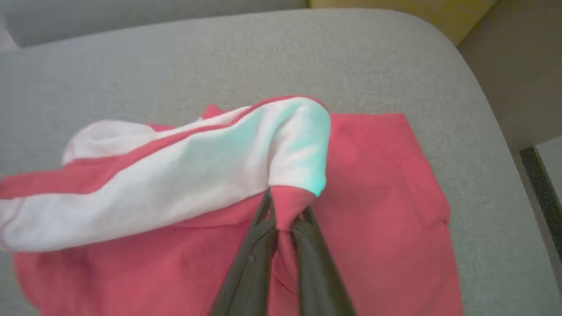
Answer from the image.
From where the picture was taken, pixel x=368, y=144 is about 18.7 centimeters away.
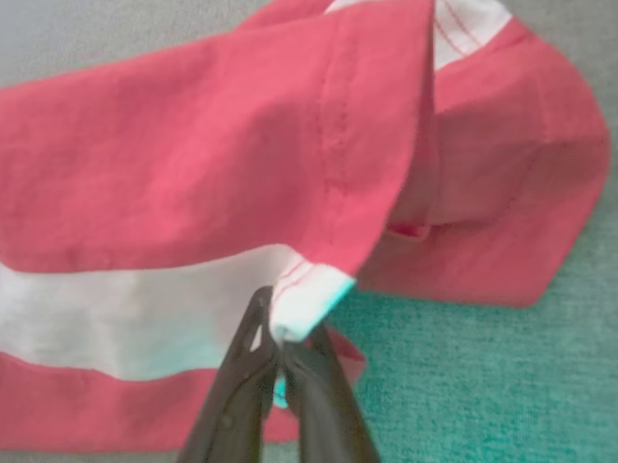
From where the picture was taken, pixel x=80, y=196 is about 10.2 centimeters away.
